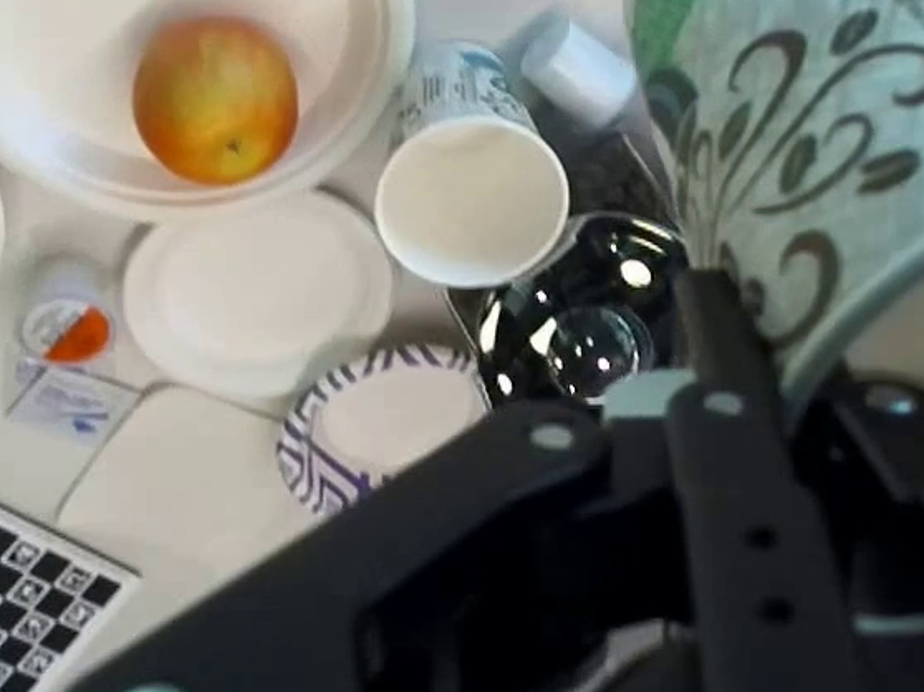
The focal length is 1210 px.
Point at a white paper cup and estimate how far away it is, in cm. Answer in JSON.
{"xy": [476, 179], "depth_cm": 55.8}
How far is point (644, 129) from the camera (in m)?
0.678
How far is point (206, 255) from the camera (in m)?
0.670
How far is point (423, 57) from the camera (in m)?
0.628
